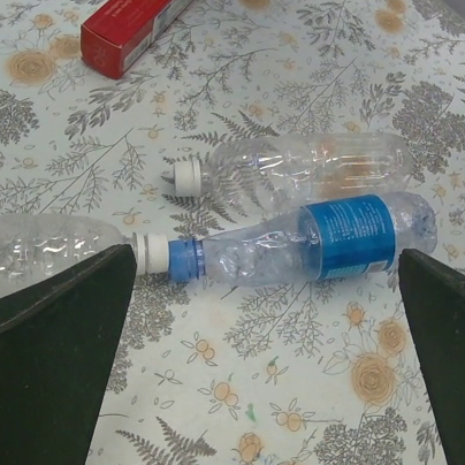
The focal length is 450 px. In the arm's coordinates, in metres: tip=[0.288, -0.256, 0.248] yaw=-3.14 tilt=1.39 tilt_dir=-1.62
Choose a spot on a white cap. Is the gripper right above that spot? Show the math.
White cap: pixel (188, 170)
Spot straight below the gripper: (181, 365)
Offset right in the picture ≈ -0.016 m
Offset up in the picture ≈ 0.146 m
Picture right, in the arm's axes = (cos(yaw), sin(yaw)) = (cos(-3.14), sin(-3.14)) = (-1.000, -0.002)
Picture up, in the arm's axes = (-sin(yaw), cos(yaw)) = (0.002, -1.000)
Move = offset right · picture right + offset up · picture up = -0.016 · (-1.000, -0.002) + 0.146 · (0.002, -1.000) = (0.016, -0.146) m
Goal = tip + move = (0.288, -0.256) + (0.016, -0.146) = (0.304, -0.402) m
Distance to move = √(0.016² + (-0.146)²) = 0.147 m
Lined up (within 0.02 m)? 0.147 ≥ 0.02, so no
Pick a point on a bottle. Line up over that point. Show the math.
Bottle: pixel (353, 236)
Spot straight below the gripper: (181, 365)
Offset right in the picture ≈ 0.115 m
Offset up in the picture ≈ 0.093 m
Picture right, in the arm's axes = (cos(yaw), sin(yaw)) = (cos(-3.14), sin(-3.14)) = (-1.000, -0.002)
Picture up, in the arm's axes = (-sin(yaw), cos(yaw)) = (0.002, -1.000)
Move = offset right · picture right + offset up · picture up = 0.115 · (-1.000, -0.002) + 0.093 · (0.002, -1.000) = (-0.115, -0.093) m
Goal = tip + move = (0.288, -0.256) + (-0.115, -0.093) = (0.173, -0.349) m
Distance to move = √((-0.115)² + (-0.093)²) = 0.148 m
Lined up already (within 0.02 m)? 0.148 ≥ 0.02, so no
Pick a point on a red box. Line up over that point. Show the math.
Red box: pixel (126, 25)
Spot straight below the gripper: (181, 365)
Offset right in the picture ≈ -0.087 m
Offset up in the picture ≈ 0.277 m
Picture right, in the arm's axes = (cos(yaw), sin(yaw)) = (cos(-3.14), sin(-3.14)) = (-1.000, -0.002)
Picture up, in the arm's axes = (-sin(yaw), cos(yaw)) = (0.002, -1.000)
Move = offset right · picture right + offset up · picture up = -0.087 · (-1.000, -0.002) + 0.277 · (0.002, -1.000) = (0.088, -0.277) m
Goal = tip + move = (0.288, -0.256) + (0.088, -0.277) = (0.376, -0.533) m
Distance to move = √(0.088² + (-0.277)²) = 0.291 m
Lined up already (within 0.02 m)? 0.291 ≥ 0.02, so no
